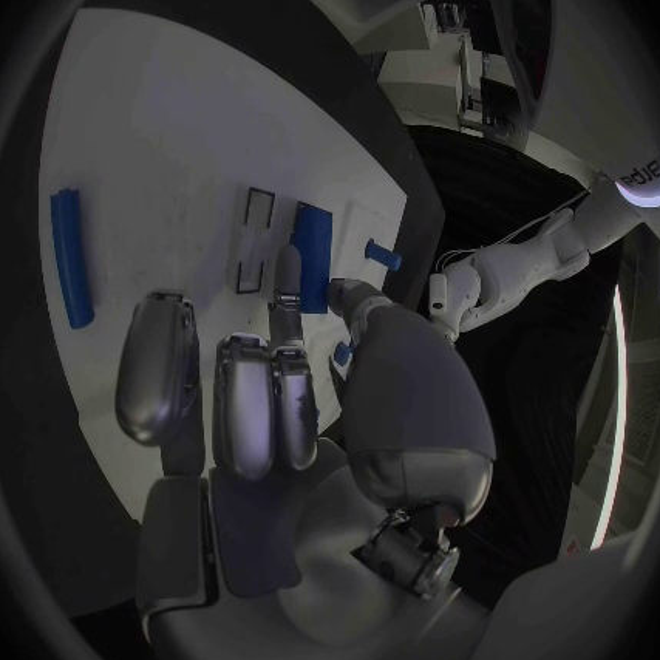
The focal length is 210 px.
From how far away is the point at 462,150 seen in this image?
90.0 cm

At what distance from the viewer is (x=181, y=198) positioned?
3.44 inches

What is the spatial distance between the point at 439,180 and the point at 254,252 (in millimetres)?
1315

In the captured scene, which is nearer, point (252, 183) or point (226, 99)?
point (226, 99)

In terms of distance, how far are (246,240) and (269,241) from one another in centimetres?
1.7

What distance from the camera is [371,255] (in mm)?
242

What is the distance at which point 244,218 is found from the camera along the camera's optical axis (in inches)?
4.40

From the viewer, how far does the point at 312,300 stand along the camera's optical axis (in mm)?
141

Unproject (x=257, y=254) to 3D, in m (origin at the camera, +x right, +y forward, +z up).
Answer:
(-0.048, 0.130, 0.041)

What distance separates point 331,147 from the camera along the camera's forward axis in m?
0.154

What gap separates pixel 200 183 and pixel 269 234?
5.3 cm

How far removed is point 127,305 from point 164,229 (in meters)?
0.041

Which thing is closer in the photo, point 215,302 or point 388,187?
point 215,302

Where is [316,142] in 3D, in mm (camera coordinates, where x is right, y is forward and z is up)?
(-9, 141, 120)

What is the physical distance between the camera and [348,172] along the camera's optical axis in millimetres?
180

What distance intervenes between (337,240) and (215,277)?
0.403ft

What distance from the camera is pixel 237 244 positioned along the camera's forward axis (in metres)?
0.127

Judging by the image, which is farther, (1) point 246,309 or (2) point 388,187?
(2) point 388,187

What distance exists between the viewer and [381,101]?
0.178 metres

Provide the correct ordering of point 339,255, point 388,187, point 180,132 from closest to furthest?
point 180,132
point 339,255
point 388,187

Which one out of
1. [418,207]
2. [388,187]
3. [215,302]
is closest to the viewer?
[215,302]

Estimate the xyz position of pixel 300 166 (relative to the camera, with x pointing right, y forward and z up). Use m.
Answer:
(-0.021, 0.139, 0.100)

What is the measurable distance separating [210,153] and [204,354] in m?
0.110
